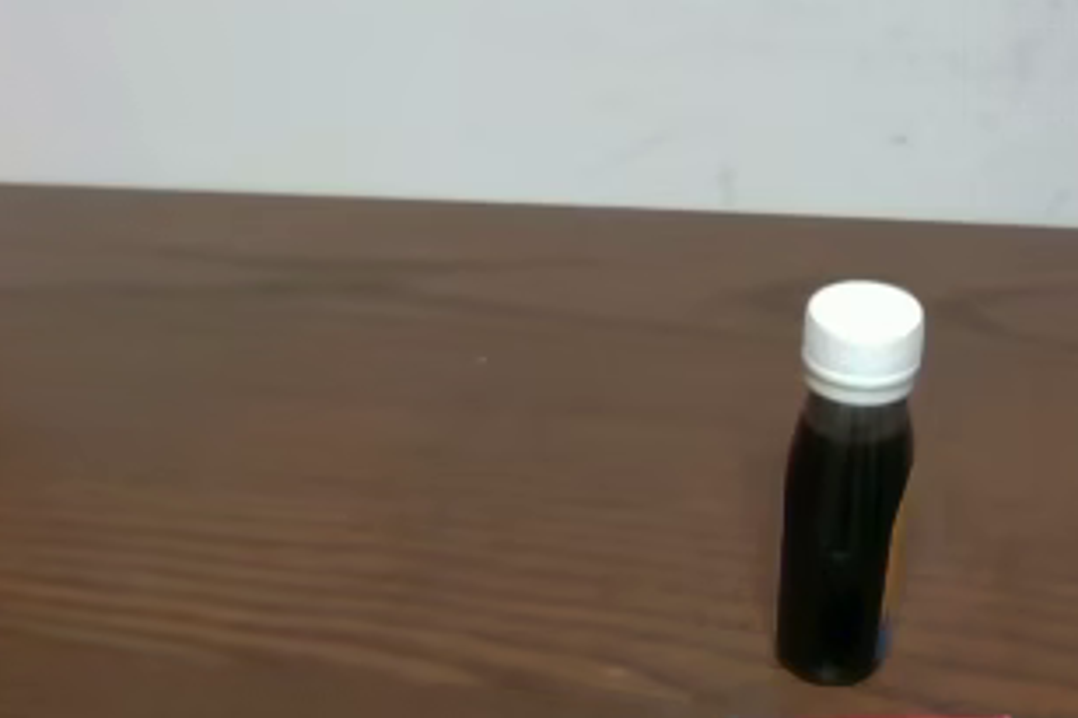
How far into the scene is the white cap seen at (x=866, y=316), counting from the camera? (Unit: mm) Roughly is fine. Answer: 281mm
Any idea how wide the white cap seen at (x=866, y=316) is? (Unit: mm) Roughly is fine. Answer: 29mm
